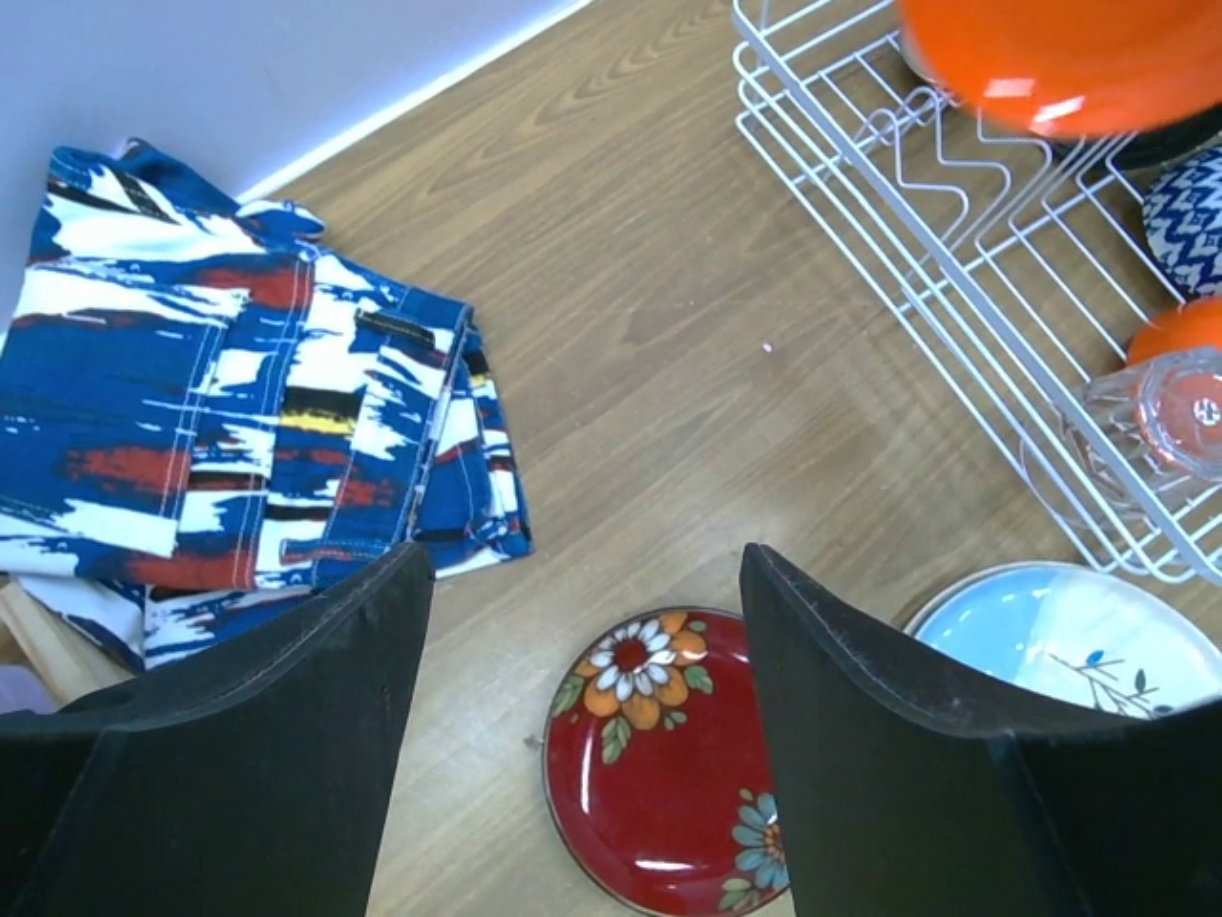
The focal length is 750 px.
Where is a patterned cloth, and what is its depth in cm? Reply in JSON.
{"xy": [239, 411], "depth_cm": 41.0}
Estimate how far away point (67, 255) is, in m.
0.42
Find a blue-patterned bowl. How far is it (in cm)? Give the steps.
Position in the image: (1180, 211)
Edges: (1182, 163), (1182, 289)
Size in the image = 289 - 163 = 126 px
True size ~ 7.9 cm
Distance = focal length * true size / size in the image = 750 * 7.9 / 126 = 47.0 cm
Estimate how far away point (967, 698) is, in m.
0.07
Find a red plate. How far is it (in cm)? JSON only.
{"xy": [655, 753], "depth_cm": 40.4}
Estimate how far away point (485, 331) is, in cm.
48.4
